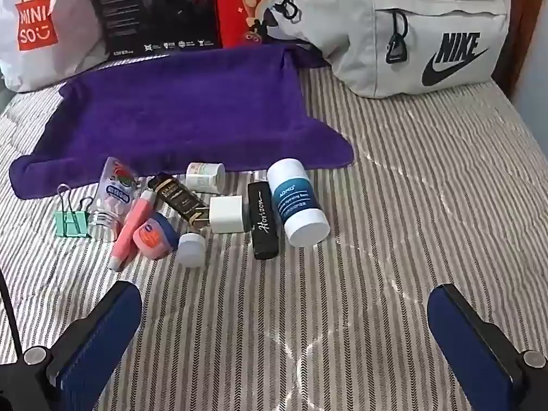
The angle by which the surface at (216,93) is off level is 2°.
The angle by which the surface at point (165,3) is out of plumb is 0°.
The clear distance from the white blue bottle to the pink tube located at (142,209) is 11.4 centimeters.
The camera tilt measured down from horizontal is 52°.
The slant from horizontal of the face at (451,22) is 45°.
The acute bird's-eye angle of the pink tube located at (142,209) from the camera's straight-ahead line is 17°.
